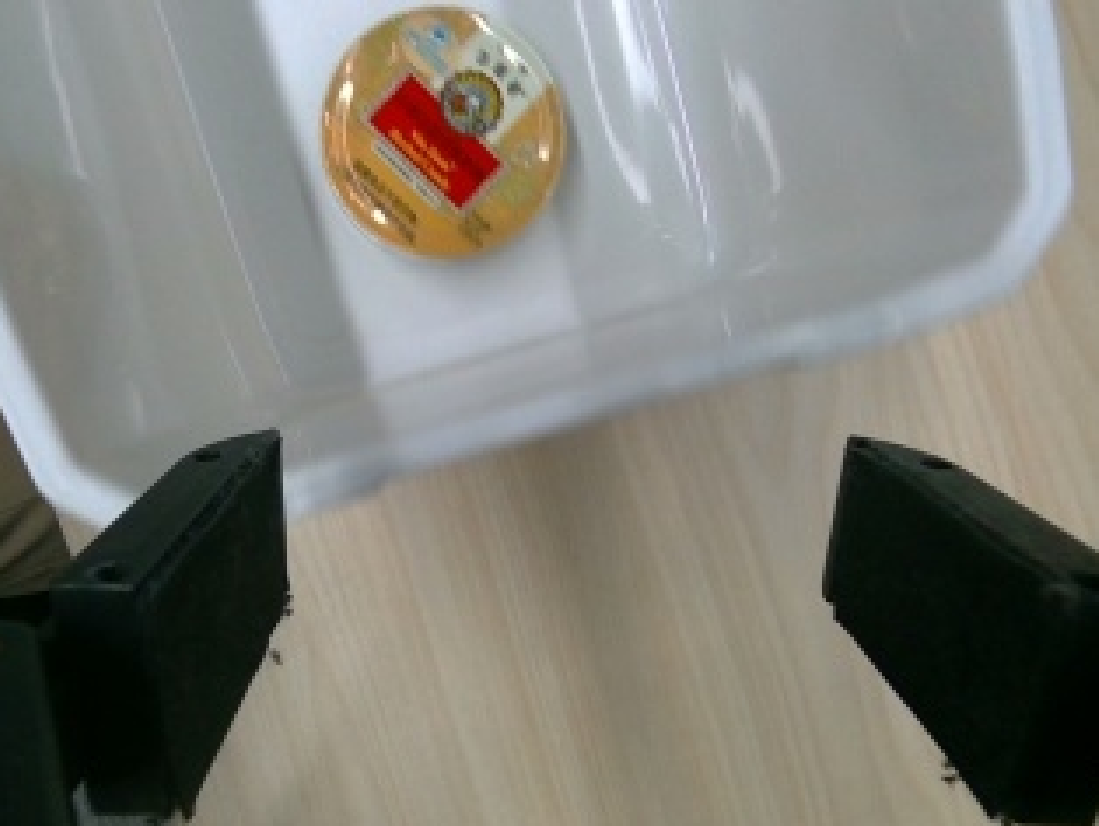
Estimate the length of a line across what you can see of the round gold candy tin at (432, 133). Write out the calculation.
Real size ~ 6.8 cm
Edge pixels: (323, 133), (565, 133)
Size in pixels = 565 - 323 = 242 px
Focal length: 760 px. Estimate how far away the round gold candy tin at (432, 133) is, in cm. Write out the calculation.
Depth = focal length * real size / size in pixels = 760 * 6.8 / 242 = 21.4 cm
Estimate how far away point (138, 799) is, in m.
0.069
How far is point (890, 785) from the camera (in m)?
0.284
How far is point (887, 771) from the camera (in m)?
0.283
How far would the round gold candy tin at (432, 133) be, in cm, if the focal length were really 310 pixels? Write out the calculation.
Depth = focal length * real size / size in pixels = 310 * 6.8 / 242 = 8.7 cm
